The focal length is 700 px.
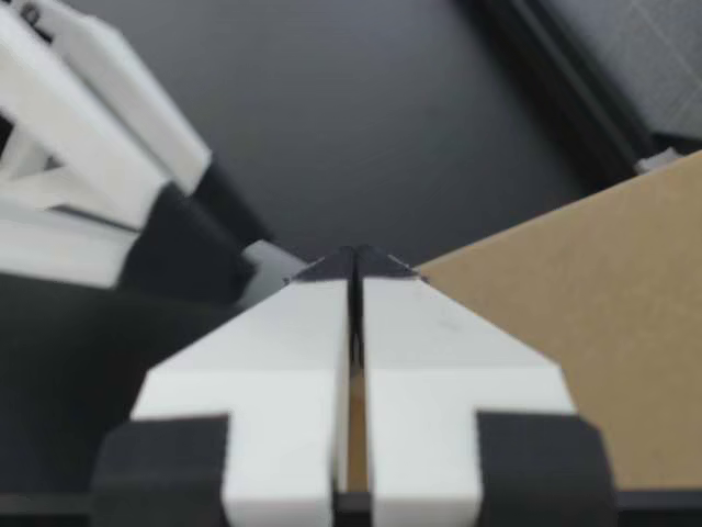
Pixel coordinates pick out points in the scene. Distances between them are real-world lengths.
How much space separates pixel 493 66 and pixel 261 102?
0.121m

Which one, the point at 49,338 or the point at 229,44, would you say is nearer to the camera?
the point at 49,338

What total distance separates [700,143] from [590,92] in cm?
5.8

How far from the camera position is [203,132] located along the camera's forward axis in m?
0.328

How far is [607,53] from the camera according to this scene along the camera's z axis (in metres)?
0.365

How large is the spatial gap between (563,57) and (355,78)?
0.361 feet

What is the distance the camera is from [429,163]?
1.085 feet

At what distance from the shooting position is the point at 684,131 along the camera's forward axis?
0.346 metres

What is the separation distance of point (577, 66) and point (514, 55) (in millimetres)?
33

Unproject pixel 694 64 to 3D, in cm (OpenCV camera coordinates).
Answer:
(17.3, -10.4, 34.7)

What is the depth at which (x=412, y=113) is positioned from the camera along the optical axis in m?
0.342

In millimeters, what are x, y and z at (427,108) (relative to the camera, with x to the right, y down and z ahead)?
(39, -81, 344)

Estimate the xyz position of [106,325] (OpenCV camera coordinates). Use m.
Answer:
(-0.097, 0.021, 0.282)

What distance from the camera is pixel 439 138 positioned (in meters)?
0.337

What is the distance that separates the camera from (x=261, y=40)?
34.9 centimetres

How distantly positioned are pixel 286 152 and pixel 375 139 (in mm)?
43

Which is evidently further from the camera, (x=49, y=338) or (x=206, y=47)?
(x=206, y=47)

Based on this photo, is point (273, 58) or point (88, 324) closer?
point (88, 324)

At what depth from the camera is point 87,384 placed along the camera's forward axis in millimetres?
271

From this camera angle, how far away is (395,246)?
31.1 cm
